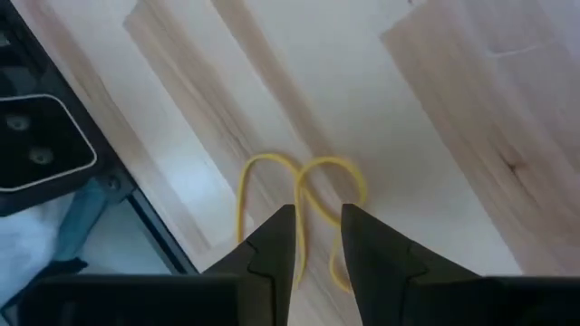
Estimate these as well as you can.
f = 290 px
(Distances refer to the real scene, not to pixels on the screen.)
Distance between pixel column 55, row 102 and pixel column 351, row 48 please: ~14.4 centimetres.
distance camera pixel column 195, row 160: ~14.2 centimetres.
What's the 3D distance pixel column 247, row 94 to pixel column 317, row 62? ~3.2 centimetres.
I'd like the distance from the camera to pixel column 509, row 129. ~9.2 centimetres.
